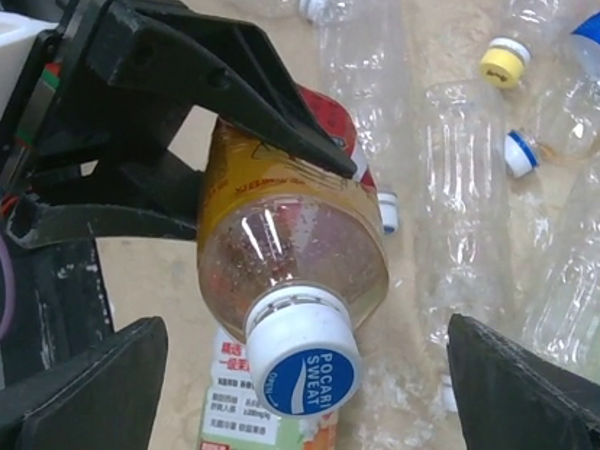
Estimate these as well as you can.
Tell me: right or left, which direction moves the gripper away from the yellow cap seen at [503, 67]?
Left.
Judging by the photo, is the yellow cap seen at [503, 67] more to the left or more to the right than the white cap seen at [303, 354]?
Right.
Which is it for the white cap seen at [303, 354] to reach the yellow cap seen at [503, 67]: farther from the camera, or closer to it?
Farther.
